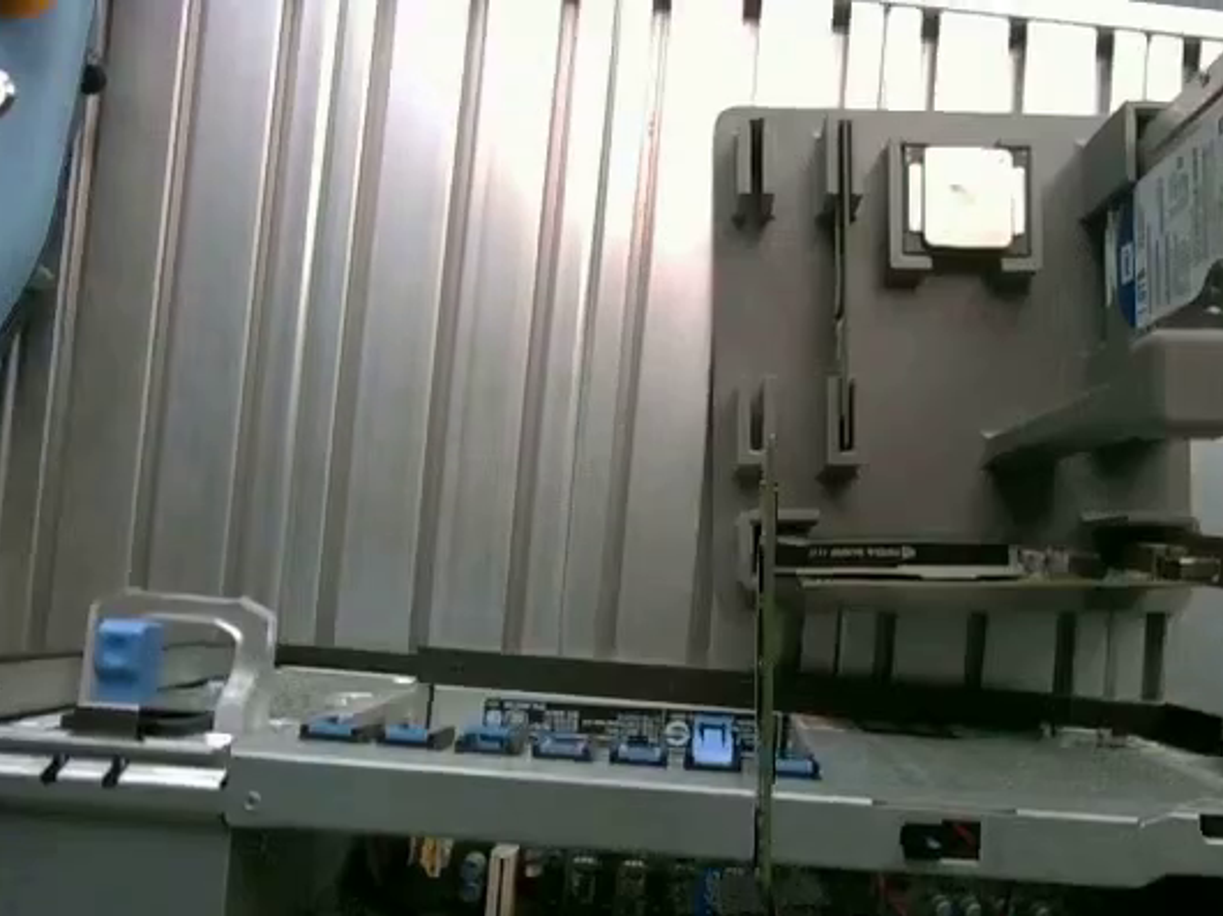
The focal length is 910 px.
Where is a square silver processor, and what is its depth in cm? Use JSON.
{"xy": [970, 183], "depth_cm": 37.8}
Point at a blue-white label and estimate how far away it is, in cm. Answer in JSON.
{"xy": [1201, 208], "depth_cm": 31.6}
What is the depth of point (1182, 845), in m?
0.239
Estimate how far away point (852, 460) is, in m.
0.364
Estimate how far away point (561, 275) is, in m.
0.391
